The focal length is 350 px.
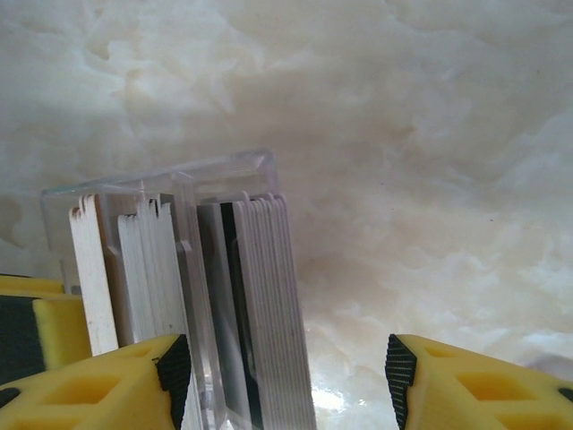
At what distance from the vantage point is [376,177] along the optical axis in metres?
0.166

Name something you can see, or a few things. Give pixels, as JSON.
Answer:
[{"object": "clear tray", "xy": [161, 183]}]

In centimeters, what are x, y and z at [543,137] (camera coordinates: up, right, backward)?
(3.7, 11.5, -15.6)

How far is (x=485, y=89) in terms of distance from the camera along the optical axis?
0.516ft

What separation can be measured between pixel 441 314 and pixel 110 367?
14.7 cm

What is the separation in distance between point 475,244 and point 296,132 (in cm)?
9.9

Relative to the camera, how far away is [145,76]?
174 mm

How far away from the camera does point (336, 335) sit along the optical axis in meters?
0.174

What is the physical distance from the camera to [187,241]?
0.113 metres

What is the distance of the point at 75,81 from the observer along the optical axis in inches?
7.03

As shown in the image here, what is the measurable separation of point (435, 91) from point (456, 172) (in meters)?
0.038

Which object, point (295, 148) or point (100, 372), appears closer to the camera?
point (100, 372)

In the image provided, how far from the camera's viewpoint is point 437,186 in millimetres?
163

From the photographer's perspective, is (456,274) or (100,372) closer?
(100,372)

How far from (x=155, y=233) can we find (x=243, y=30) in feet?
0.368

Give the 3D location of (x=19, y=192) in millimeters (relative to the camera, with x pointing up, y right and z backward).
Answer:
(14, -144, -187)

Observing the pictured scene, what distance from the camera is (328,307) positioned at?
173 mm

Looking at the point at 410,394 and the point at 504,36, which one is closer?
the point at 410,394
